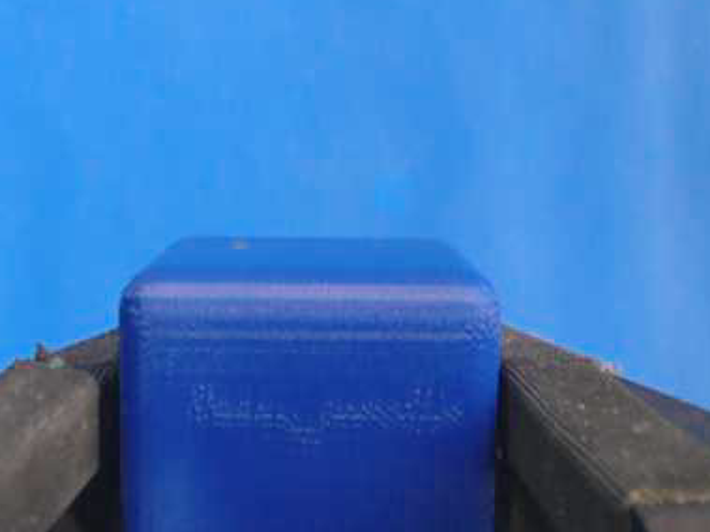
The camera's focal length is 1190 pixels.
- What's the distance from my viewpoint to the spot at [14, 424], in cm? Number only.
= 11.5
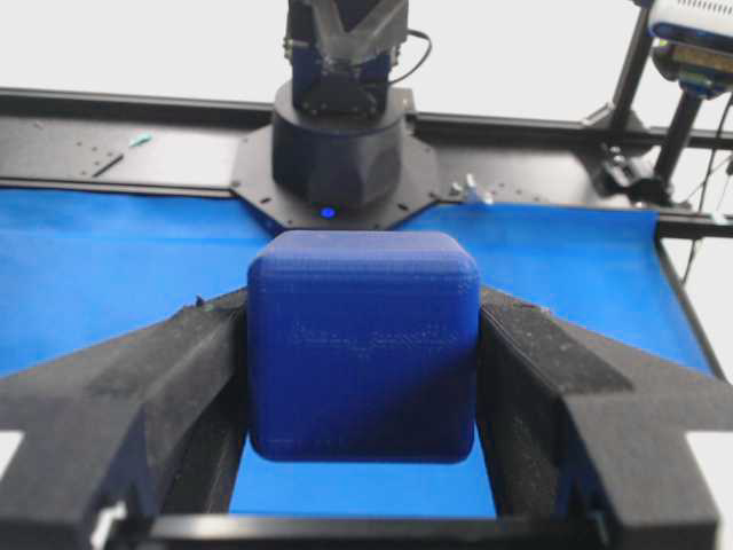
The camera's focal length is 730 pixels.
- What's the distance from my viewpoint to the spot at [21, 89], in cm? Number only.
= 80.0
